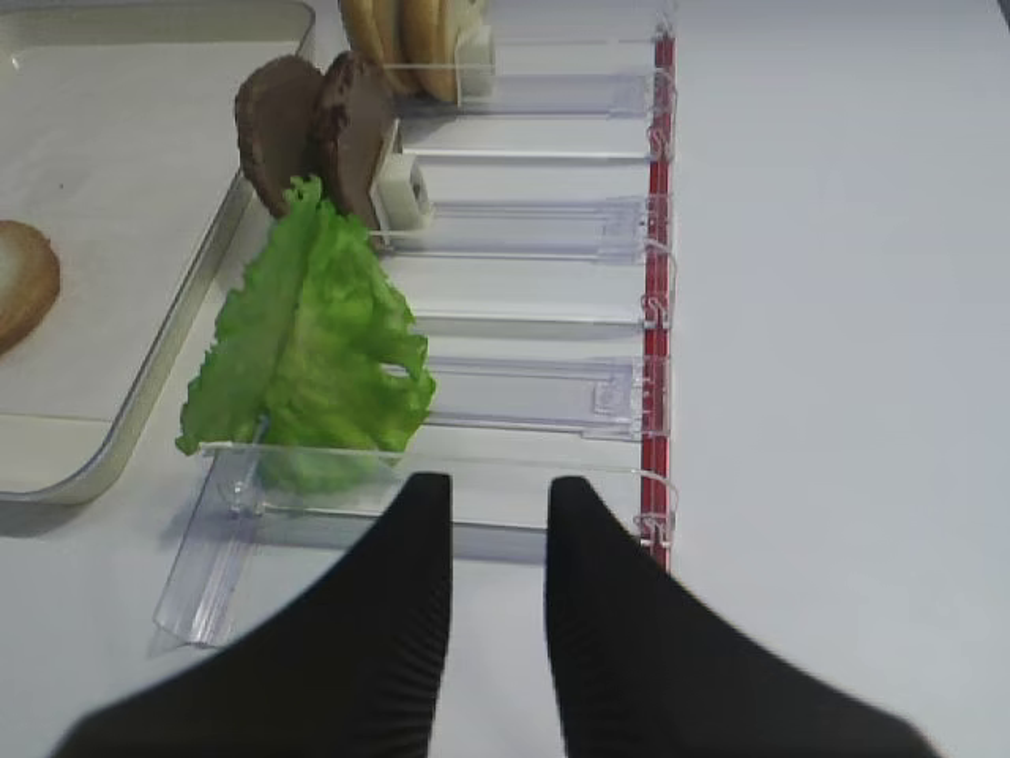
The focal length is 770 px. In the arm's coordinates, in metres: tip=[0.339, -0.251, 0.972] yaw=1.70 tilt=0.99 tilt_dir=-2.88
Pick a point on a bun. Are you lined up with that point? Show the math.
Bun: at (29, 264)
Where the gripper would land if it went straight down: (597, 714)
Offset right in the picture ≈ -0.272 m
Offset up in the picture ≈ 0.212 m
Picture right, in the arm's axes = (cos(yaw), sin(yaw)) = (cos(1.70), sin(1.70)) = (-0.129, 0.992)
Picture up, in the arm's axes = (-sin(yaw), cos(yaw)) = (-0.992, -0.129)
Move = offset right × picture right + offset up × picture up = -0.272 × (-0.129, 0.992) + 0.212 × (-0.992, -0.129) = (-0.175, -0.297) m
Goal = tip + move = (0.339, -0.251) + (-0.175, -0.297) = (0.164, -0.548) m
Length of the move = √((-0.175)² + (-0.297)²) = 0.345 m
Lined up (within 0.02 m)? 0.345 ≥ 0.02, so no
